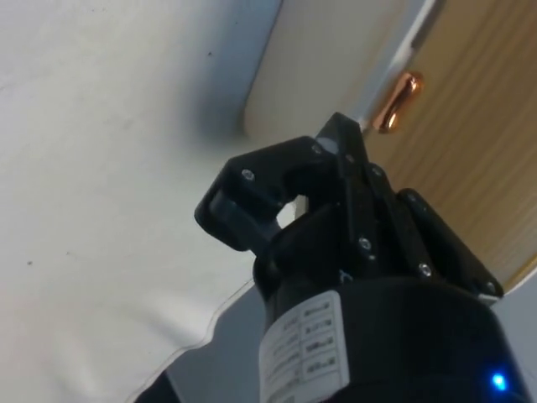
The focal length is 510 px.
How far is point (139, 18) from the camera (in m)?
0.358
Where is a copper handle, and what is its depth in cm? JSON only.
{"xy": [399, 99], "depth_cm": 32.3}
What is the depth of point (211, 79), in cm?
43.4
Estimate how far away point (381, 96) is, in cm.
32.9
